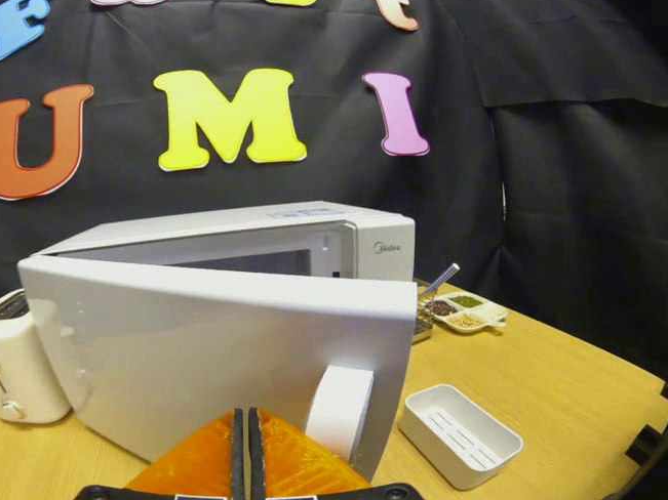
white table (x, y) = white table not found
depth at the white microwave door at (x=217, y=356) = 0.146 metres
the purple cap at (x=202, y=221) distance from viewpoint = purple cap not visible
